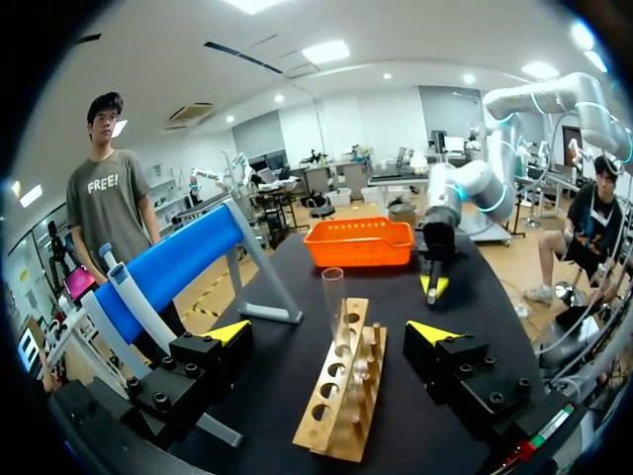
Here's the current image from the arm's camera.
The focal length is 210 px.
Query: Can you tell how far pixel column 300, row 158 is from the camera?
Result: That's 5321 millimetres.
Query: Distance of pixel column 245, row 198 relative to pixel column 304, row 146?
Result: 3111 millimetres or so.
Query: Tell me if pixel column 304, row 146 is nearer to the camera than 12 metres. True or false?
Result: True
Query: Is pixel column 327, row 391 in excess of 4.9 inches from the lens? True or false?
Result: True
